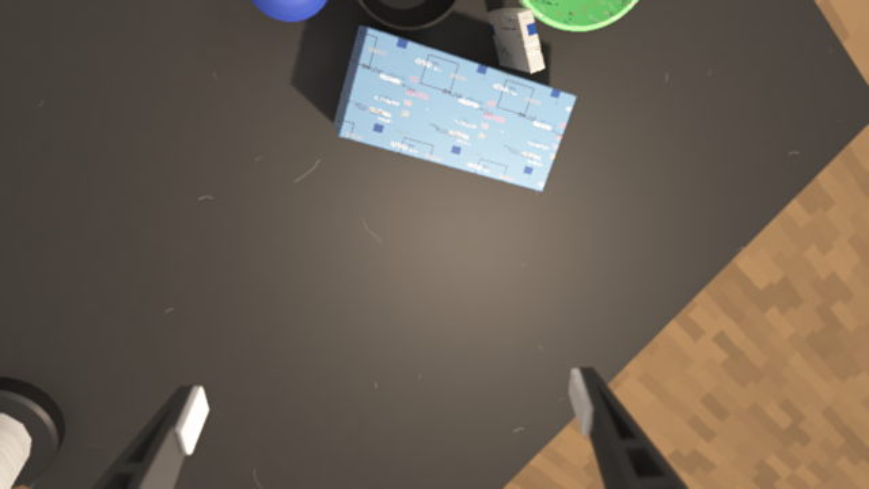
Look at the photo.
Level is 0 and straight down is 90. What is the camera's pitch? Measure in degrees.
66
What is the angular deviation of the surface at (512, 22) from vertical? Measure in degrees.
0
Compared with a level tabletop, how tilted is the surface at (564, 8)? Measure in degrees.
44
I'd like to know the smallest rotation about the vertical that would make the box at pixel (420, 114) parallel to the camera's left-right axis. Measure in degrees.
18
